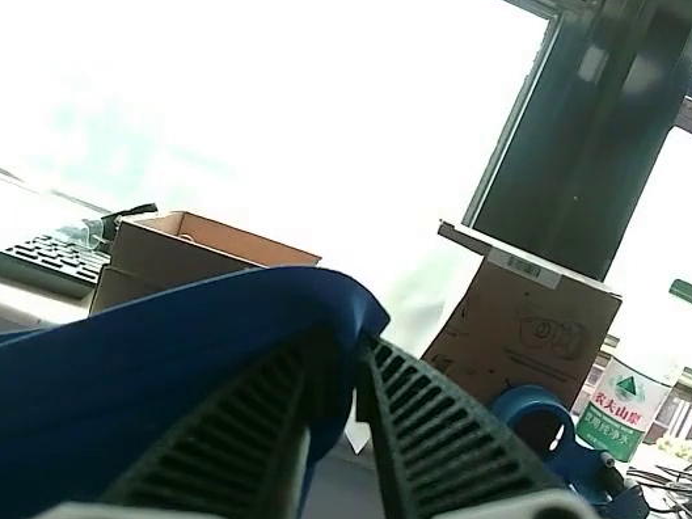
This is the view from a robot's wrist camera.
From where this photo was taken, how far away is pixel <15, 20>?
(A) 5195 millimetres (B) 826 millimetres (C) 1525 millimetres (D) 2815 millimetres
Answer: (B)
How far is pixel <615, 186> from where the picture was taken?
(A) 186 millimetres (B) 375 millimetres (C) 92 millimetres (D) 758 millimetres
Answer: (D)
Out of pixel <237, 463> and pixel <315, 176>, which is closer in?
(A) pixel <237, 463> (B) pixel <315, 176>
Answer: (A)
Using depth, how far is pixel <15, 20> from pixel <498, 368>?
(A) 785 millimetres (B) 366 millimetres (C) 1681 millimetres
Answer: (A)
